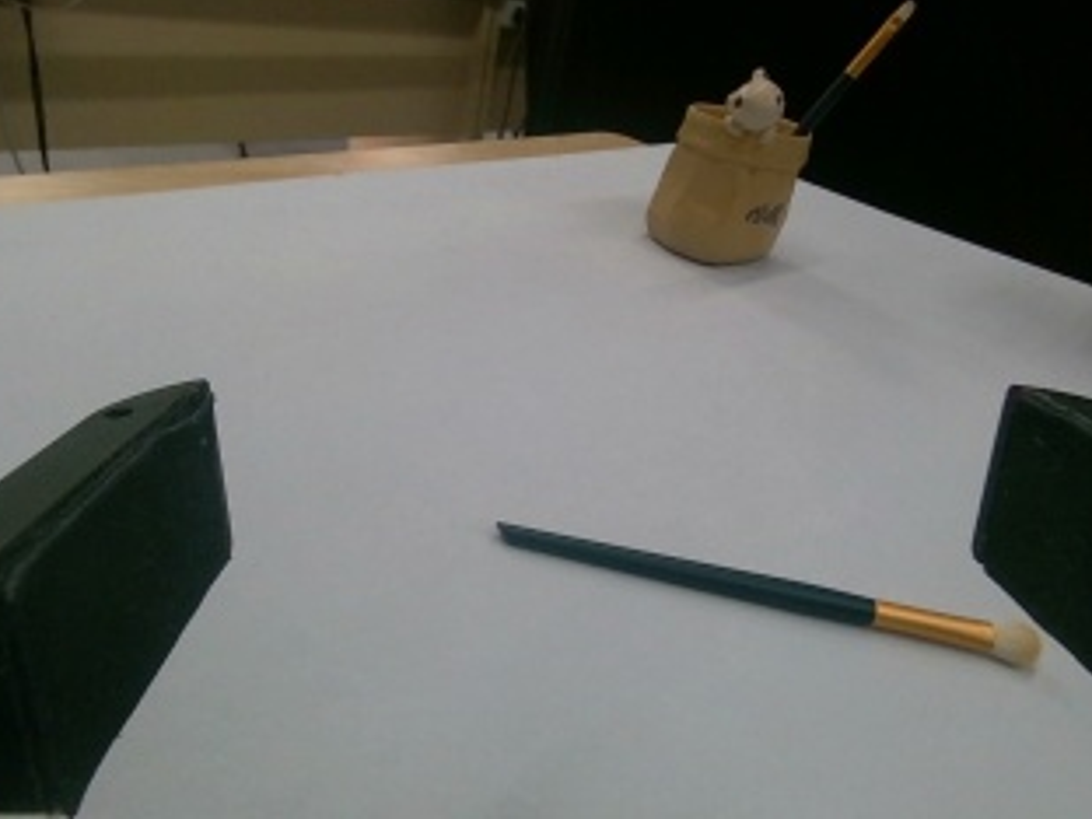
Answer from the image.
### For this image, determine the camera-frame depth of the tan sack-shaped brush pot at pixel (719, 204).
42.6 centimeters

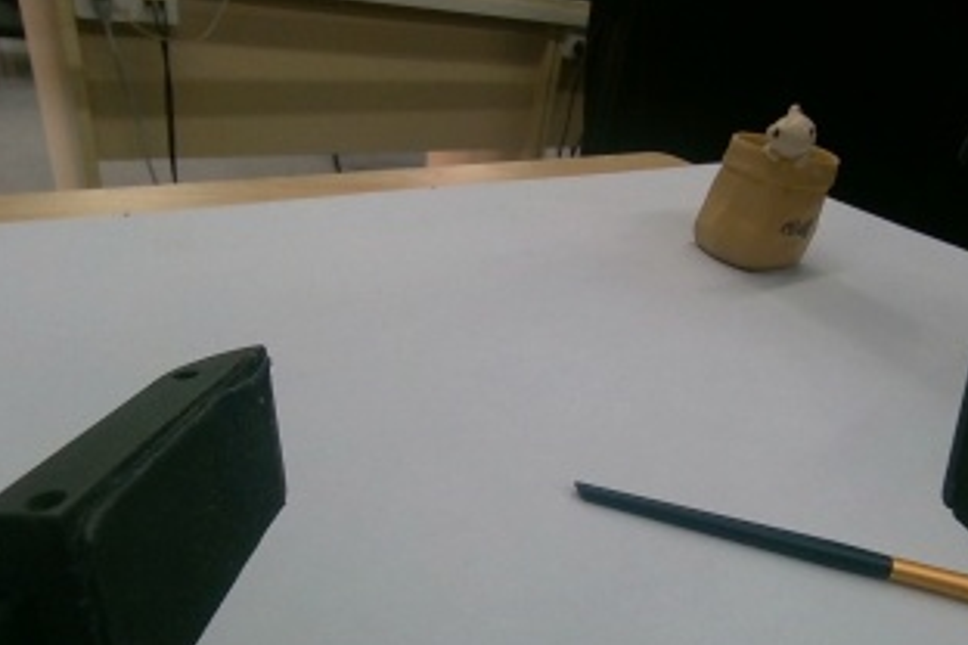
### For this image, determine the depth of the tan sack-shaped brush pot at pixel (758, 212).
43.8 centimeters

